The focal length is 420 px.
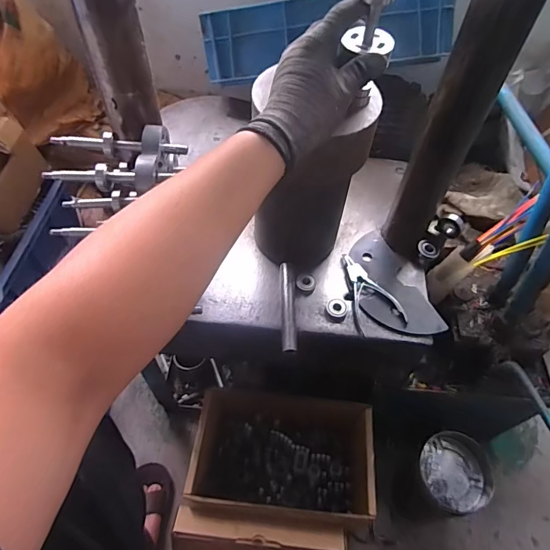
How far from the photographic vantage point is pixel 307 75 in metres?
0.37

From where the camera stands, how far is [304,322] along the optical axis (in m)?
0.59

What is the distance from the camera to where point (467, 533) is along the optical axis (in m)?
0.86

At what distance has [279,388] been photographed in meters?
0.92

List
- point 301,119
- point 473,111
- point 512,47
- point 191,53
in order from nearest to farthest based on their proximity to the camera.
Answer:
1. point 301,119
2. point 512,47
3. point 473,111
4. point 191,53

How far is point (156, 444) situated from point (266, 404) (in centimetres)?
25.4

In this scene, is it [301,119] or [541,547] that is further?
[541,547]

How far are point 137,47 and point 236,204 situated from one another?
0.848 feet

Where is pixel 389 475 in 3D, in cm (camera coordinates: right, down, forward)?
(24.6, 42.9, 90.4)

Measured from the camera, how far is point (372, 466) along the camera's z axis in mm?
723

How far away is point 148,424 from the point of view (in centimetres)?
94.5

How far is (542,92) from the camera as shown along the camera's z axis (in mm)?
1040

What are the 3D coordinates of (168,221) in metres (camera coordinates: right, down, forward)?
(-0.075, -0.038, 0.295)

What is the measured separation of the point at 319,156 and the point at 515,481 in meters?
0.88

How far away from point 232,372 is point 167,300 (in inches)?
27.57

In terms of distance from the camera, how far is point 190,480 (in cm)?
70.9

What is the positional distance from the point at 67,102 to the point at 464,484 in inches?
48.21

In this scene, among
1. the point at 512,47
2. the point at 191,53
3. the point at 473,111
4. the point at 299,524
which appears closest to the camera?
the point at 512,47

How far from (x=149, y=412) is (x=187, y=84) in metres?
0.87

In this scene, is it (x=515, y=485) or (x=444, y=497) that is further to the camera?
(x=515, y=485)

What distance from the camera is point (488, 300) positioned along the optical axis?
0.73 m

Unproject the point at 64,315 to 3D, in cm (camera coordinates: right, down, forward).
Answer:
(-12.1, 2.3, 24.5)

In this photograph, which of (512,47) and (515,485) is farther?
(515,485)
